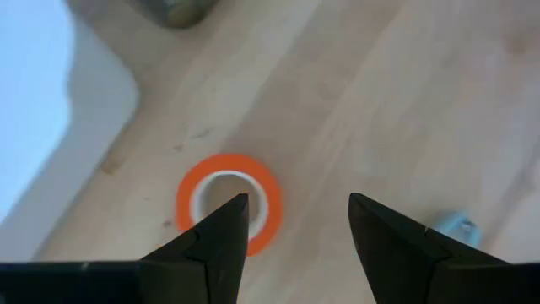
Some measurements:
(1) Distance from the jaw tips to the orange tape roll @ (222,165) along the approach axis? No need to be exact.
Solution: 5 centimetres.
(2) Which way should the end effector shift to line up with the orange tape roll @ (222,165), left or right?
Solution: Left.
